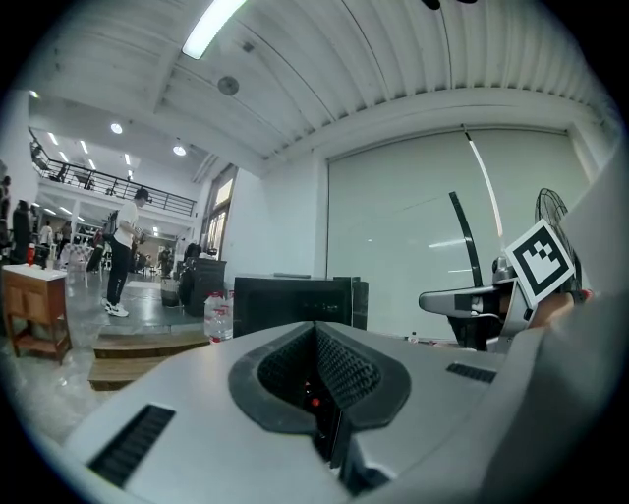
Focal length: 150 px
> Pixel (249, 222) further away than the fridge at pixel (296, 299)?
Yes.
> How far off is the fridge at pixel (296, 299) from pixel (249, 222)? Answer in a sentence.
distance from pixel (249, 222) to the fridge at pixel (296, 299) is roughly 269cm
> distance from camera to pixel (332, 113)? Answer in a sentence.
The picture puts pixel (332, 113) at a depth of 164cm.
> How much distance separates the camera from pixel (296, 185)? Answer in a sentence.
Pixel (296, 185) has a depth from the camera of 215cm.
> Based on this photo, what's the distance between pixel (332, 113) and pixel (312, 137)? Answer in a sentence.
The real-world distance between pixel (332, 113) and pixel (312, 137) is approximately 48cm.
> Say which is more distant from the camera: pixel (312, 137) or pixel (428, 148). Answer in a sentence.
Comparing pixel (428, 148) and pixel (312, 137), the more distant object is pixel (312, 137).
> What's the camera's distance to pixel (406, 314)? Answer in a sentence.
Pixel (406, 314) lies at roughly 125cm from the camera.
